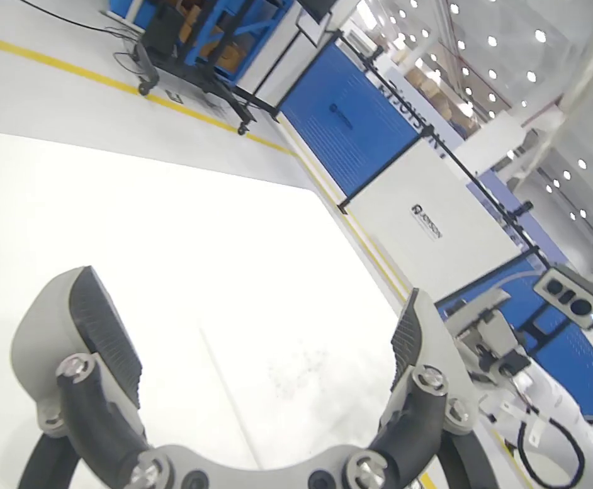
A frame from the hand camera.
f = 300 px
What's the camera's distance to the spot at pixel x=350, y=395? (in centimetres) Roughly 44.7 cm.
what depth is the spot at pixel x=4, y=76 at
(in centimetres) Roughly 121.3 cm.
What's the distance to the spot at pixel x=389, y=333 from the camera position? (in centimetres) Roughly 70.8 cm.
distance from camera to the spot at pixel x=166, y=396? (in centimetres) Roughly 24.5 cm.
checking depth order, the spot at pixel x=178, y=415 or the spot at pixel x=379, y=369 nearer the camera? The spot at pixel x=178, y=415.
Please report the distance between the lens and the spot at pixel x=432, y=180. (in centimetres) Roughly 301.2 cm.
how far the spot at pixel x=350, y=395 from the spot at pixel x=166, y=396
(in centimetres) Roughly 30.0 cm.
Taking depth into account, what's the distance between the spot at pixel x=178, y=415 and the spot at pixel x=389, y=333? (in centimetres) Roughly 57.0 cm.
